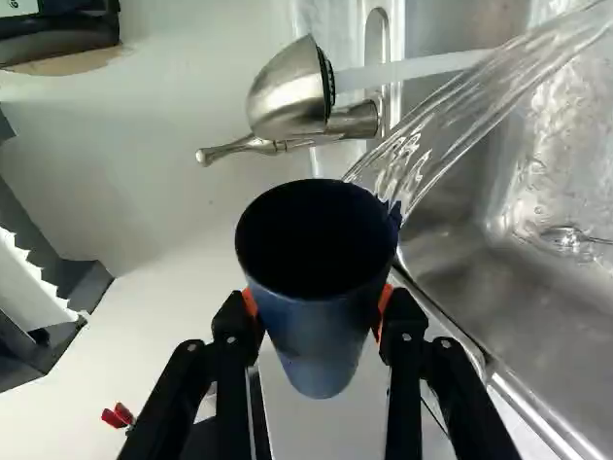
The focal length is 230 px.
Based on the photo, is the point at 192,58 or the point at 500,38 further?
the point at 192,58

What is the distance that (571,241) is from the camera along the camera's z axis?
32.1 centimetres

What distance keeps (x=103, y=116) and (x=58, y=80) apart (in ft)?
0.21

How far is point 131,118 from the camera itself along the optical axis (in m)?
0.37

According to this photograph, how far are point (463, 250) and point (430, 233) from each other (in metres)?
0.06

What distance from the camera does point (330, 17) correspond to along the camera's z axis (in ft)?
1.20

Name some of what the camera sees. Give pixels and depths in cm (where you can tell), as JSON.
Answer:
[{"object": "metal faucet", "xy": [289, 92], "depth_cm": 14.4}, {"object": "dark blue cup", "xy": [328, 333]}]

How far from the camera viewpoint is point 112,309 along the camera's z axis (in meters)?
0.48

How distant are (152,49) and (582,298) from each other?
2.325ft

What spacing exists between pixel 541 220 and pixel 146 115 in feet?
2.13

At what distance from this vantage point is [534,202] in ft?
1.17

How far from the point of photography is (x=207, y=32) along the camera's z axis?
35.7cm

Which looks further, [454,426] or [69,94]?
[69,94]

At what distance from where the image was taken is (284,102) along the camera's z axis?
15.1 cm

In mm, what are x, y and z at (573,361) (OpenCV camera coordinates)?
(306, 150, 236)

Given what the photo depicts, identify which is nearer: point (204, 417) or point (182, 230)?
point (182, 230)

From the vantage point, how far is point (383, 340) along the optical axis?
0.424 ft

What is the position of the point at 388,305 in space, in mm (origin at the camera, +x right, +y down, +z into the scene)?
(47, 44, 129)
